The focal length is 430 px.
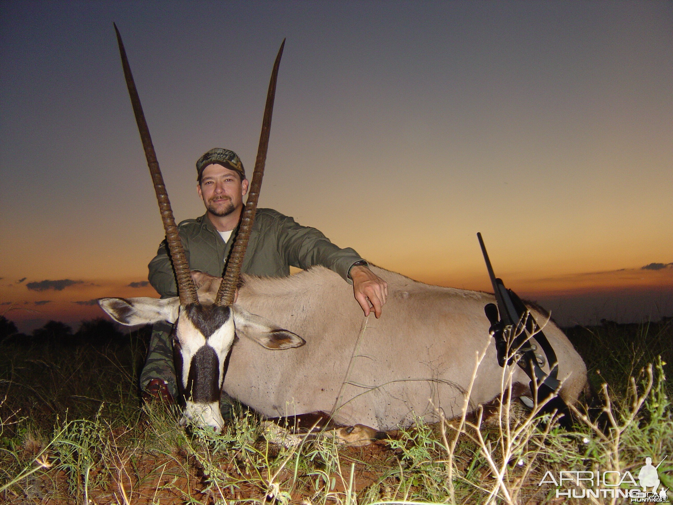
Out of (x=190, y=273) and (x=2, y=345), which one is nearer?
(x=190, y=273)

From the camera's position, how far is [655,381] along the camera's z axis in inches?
152

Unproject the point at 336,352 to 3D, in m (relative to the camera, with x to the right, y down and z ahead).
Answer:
(0.00, 0.78, 3.39)

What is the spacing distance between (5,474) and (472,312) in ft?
10.7

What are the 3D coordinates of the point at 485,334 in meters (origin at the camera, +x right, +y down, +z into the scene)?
(1.15, 0.63, 3.33)

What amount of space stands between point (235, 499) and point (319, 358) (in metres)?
1.51

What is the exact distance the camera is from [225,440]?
2418 mm

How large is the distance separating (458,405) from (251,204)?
2.24 meters

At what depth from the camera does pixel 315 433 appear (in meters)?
2.97

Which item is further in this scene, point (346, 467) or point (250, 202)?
point (250, 202)

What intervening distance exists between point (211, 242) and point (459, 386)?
2853 millimetres

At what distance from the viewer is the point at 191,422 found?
2756 mm

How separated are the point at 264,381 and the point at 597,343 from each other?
17.3 ft

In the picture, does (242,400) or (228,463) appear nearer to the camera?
(228,463)

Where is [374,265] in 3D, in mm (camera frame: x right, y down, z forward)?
(347, 116, 3980)

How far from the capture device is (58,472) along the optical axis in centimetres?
241

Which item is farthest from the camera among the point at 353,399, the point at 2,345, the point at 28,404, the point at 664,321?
the point at 2,345

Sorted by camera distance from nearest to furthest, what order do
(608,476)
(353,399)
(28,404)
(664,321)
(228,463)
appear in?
1. (608,476)
2. (228,463)
3. (353,399)
4. (28,404)
5. (664,321)

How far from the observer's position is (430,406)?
3.19 meters

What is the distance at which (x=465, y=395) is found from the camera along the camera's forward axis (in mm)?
3309

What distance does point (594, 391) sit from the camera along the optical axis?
11.7 ft

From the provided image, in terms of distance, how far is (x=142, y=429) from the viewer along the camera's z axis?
132 inches

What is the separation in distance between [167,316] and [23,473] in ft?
4.42
